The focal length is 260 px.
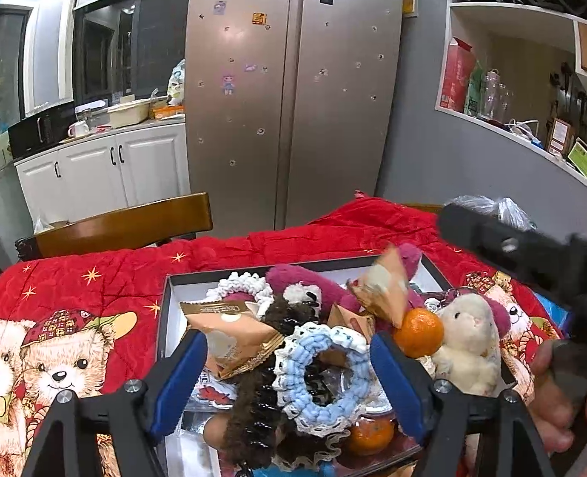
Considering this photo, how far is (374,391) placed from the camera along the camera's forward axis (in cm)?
15.0

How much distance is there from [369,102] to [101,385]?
49.17 inches

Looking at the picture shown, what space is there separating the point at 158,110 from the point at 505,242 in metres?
1.71

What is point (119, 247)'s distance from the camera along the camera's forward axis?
1.436 feet

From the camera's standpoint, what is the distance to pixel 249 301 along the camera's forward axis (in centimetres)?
22.3

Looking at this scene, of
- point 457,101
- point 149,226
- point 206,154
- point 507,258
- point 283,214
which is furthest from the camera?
point 283,214

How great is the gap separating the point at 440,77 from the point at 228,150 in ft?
3.09

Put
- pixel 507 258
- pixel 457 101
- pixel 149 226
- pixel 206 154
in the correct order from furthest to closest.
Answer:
pixel 206 154 → pixel 457 101 → pixel 149 226 → pixel 507 258

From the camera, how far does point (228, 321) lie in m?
0.15

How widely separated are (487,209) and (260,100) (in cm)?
87.6

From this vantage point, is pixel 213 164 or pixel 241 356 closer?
pixel 241 356

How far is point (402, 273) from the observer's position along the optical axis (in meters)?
0.18

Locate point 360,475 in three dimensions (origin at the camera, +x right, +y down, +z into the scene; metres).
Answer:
(0.047, 0.156, 0.116)

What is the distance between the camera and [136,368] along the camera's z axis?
0.624ft

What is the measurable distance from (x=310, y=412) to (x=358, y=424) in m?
0.05

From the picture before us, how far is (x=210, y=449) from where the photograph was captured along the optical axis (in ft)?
0.46

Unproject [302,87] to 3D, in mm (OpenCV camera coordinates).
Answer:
(38, -614, 936)

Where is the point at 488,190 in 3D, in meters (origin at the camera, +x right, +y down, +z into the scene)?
(0.663, -0.179, 0.696)

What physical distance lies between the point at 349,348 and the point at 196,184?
42.90 inches

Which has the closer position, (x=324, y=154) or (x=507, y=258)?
(x=507, y=258)

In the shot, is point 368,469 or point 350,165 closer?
point 368,469

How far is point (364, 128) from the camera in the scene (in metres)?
1.09

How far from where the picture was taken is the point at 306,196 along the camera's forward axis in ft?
4.02
